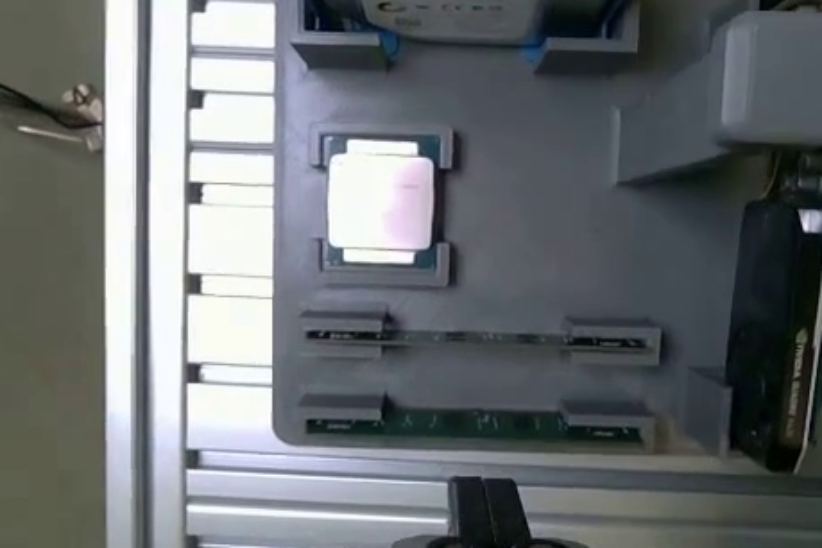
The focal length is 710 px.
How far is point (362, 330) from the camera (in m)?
0.28
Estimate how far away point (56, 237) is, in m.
1.16
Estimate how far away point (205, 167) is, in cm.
30.6
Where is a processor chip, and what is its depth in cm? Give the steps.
Position in the image: (380, 194)
Endpoints: (378, 262), (382, 153)
Span in pixels = sqrt((382 - 378)^2 + (262 - 153)^2) = 109 px
Real span: about 4.4 cm
Distance = focal length * real span / span in pixels = 710 * 4.4 / 109 = 28.7 cm
